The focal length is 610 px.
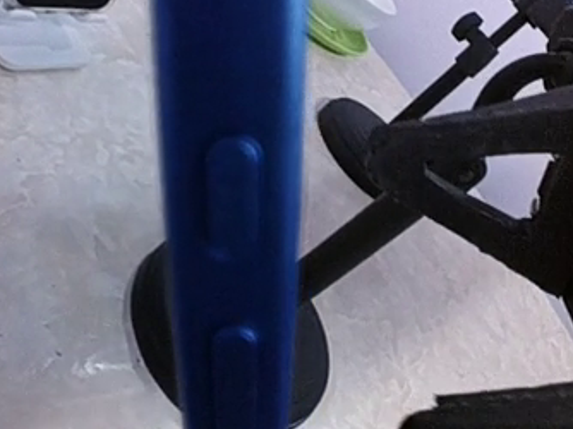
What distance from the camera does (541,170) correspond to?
28.87 inches

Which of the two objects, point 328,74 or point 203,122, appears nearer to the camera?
point 203,122

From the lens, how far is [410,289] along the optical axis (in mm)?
453

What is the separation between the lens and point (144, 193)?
1.042 ft

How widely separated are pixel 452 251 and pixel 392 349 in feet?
0.605

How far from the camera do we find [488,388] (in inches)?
17.66

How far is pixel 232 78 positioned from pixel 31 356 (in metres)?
0.216

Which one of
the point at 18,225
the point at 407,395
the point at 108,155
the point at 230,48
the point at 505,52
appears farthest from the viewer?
the point at 505,52

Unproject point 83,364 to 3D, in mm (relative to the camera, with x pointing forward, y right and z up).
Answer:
(232, -82, -62)

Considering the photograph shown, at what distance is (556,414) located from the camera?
0.069m

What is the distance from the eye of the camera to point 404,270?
46.4 cm

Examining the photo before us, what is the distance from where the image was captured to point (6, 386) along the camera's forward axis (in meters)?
0.203

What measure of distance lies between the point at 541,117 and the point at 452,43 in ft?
2.224

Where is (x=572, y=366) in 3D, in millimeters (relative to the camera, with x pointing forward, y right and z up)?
(608, 318, -166)

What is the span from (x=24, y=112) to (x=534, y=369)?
48.5cm

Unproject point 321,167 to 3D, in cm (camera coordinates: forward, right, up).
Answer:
(47.0, 2.7, 3.6)

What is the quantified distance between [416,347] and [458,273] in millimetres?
142

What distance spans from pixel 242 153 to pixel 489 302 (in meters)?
0.545

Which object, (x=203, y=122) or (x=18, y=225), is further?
(x=18, y=225)

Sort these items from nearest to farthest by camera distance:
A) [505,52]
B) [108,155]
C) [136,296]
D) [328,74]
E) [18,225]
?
[18,225]
[136,296]
[108,155]
[328,74]
[505,52]

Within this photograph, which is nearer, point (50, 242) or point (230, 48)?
point (230, 48)

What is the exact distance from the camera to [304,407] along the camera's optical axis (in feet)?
0.961

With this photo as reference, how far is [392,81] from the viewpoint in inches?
28.65
